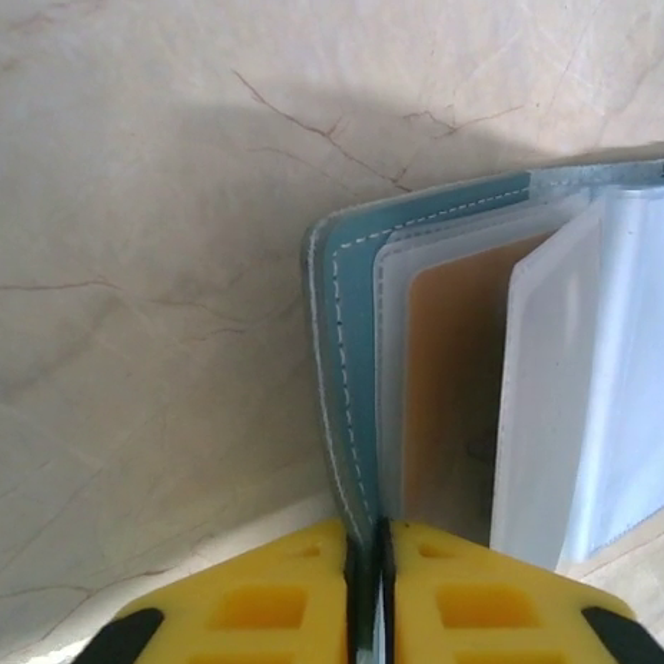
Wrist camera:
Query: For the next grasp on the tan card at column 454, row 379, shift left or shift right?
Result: right
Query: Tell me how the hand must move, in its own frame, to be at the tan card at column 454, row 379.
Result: right: 1.4 cm; up: 2.3 cm; forward: 1.6 cm
